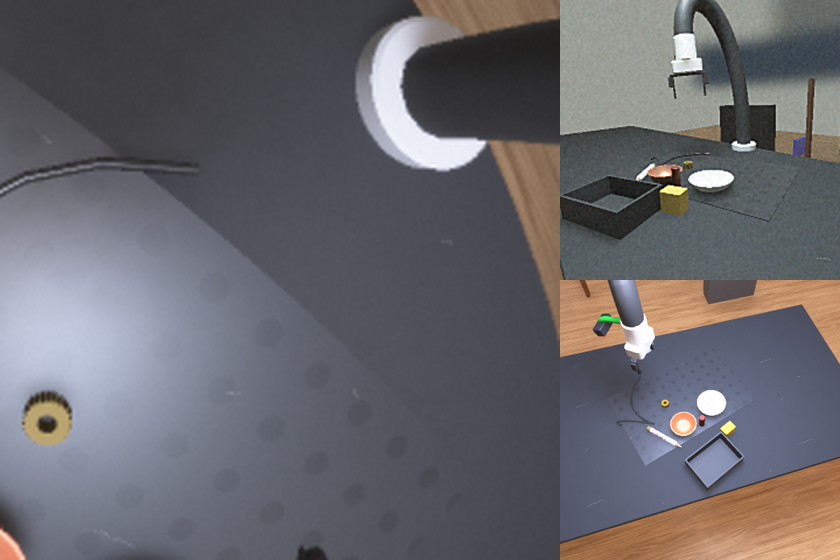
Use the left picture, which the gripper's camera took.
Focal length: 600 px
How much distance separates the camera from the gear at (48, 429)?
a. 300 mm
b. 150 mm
a
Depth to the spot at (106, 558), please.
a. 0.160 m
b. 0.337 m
b
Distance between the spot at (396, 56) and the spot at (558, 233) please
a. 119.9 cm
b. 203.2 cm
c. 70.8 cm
a
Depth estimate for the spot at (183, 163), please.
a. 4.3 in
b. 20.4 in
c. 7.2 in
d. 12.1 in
d
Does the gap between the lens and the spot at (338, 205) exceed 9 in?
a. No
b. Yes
b
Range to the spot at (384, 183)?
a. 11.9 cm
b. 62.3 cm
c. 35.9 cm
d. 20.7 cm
c
